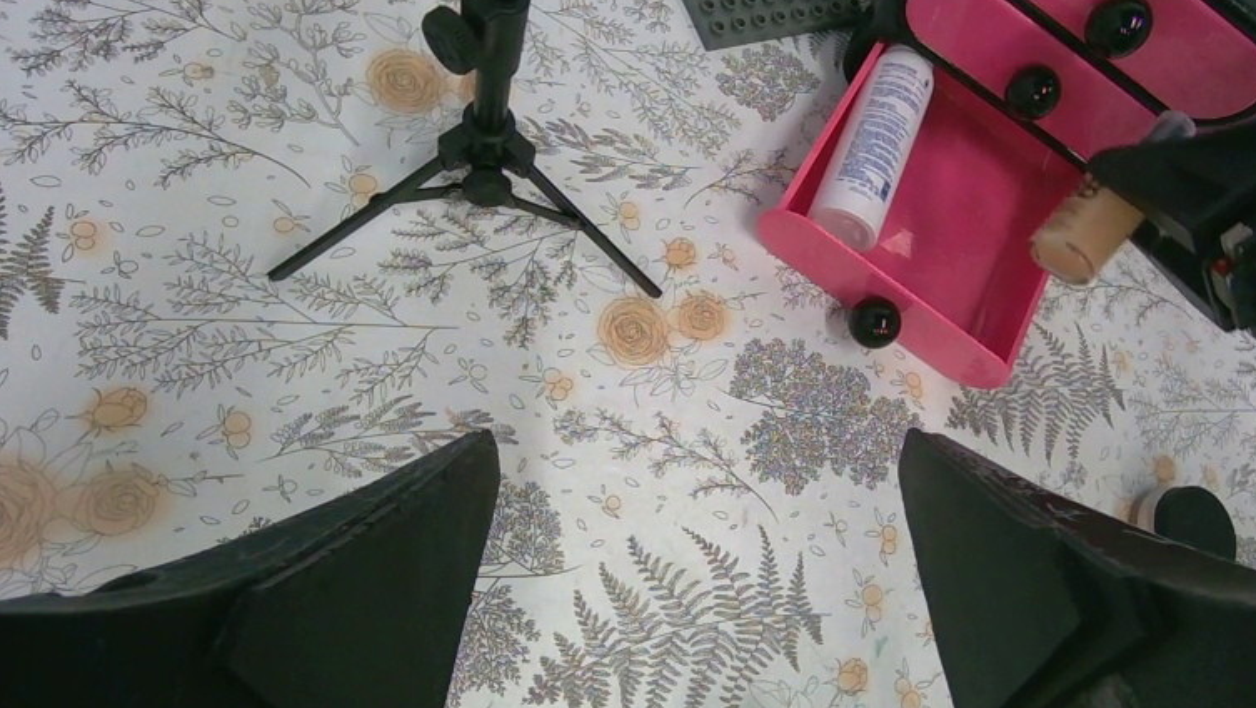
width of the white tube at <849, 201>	4 centimeters
